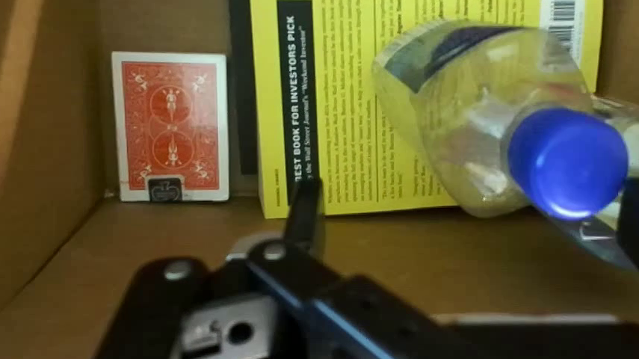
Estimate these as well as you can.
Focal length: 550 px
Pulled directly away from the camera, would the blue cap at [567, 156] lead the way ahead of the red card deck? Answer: no
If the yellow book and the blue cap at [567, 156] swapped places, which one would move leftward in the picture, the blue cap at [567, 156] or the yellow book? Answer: the blue cap
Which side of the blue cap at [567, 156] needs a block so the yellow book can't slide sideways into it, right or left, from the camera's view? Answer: left
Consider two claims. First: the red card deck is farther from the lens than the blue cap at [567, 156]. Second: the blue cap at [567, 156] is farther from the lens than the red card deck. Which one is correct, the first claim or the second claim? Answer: the first claim
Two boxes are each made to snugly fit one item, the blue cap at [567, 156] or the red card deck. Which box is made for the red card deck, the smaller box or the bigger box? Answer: the bigger box
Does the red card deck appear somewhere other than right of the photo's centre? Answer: yes
